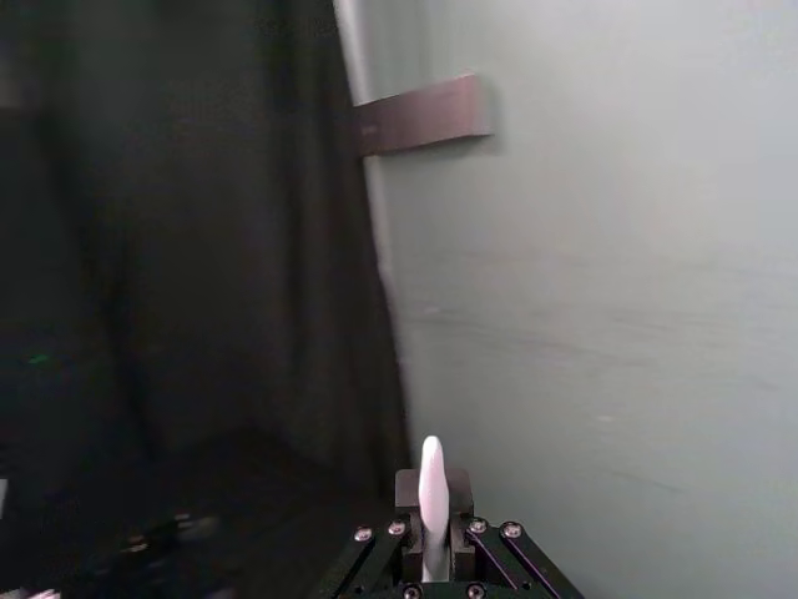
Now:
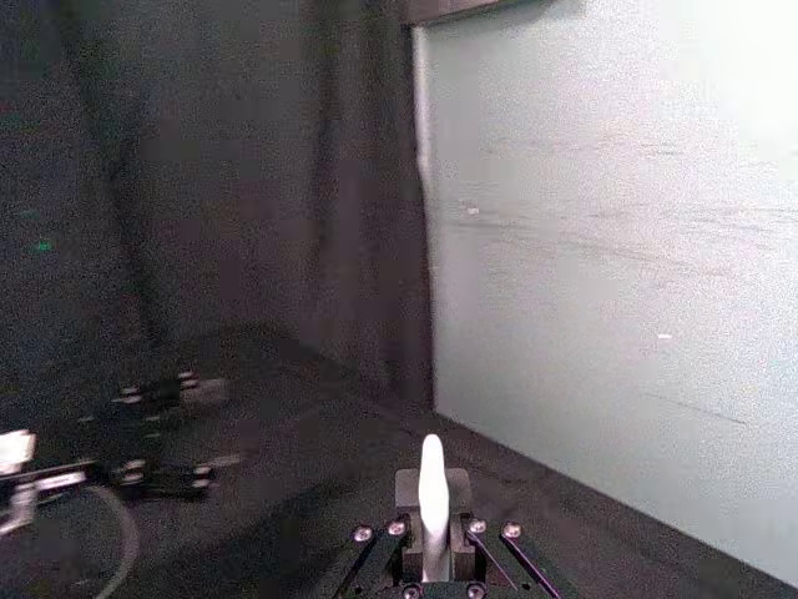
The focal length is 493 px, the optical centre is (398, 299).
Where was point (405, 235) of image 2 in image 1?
[375, 333]
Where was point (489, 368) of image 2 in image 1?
[462, 448]
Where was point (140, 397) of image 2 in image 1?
[146, 538]
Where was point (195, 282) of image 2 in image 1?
[186, 396]
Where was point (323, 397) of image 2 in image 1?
[306, 502]
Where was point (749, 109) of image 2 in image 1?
[641, 233]
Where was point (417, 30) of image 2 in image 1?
[369, 160]
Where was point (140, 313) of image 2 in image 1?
[138, 431]
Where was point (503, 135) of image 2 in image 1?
[451, 247]
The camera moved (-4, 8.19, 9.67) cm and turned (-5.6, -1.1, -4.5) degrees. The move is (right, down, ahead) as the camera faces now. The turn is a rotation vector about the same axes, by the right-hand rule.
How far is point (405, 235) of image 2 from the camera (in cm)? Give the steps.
Match in image 1: (375, 333)
Lens distortion: small
Without the rotation = (375, 333) rotated by (5.6, 1.1, 4.5) degrees = (384, 283)
Parallax in y = 283 − 235 = 48 px
Pixels from centre = 283 − 299 = -16 px
Depth = (focal length × move down − pixels from centre × move ahead) ÷ parallax = (493 × 8.19 − (-16) × 9.67) ÷ 48 = (4037.67 − (-154.72)) ÷ 48 = 4192.39 ÷ 48 = 87.3 cm
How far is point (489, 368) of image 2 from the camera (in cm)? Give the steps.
Match in image 1: (462, 448)
Lens distortion: small
Without the rotation = (462, 448) rotated by (5.6, 1.1, 4.5) degrees = (460, 402)
Parallax in y = 402 − 368 = 34 px
Pixels from centre = 402 − 299 = 103 px
Depth = (focal length × move down − pixels from centre × move ahead) ÷ parallax = (493 × 8.19 − 103 × 9.67) ÷ 34 = (4037.67 − 996.01) ÷ 34 = 3041.66 ÷ 34 = 89.5 cm
